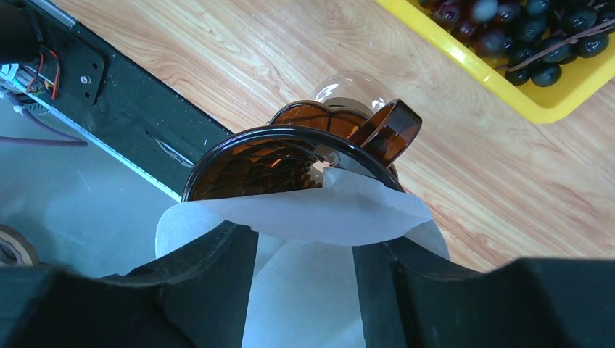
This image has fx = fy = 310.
[request] Find the distance between the surface at (437, 40) and the camera.
1) 8.6 inches
2) 14.3 inches
3) 23.8 inches
[reply] 1
[request] The surface at (481, 81) and the surface at (452, 98): which one is nearer to the camera?
1) the surface at (452, 98)
2) the surface at (481, 81)
[reply] 2
[request] Which is farther away in this picture, the surface at (590, 130) or the surface at (141, 322)?
1) the surface at (590, 130)
2) the surface at (141, 322)
[reply] 1
[request] How far off is the surface at (526, 188) from whoever took this picture?
1) 21.5 inches
2) 38.3 inches
3) 12.1 inches
4) 6.8 inches
[reply] 3
[request] Can you measure the surface at (141, 322) to the surface at (46, 117)?
1) 19.1 inches
2) 4.6 inches
3) 2.2 inches
4) 9.3 inches
[reply] 1
[request] Camera-to-surface at (46, 117) range?
1) 16.0 inches
2) 7.3 inches
3) 10.8 inches
4) 5.0 inches
[reply] 1
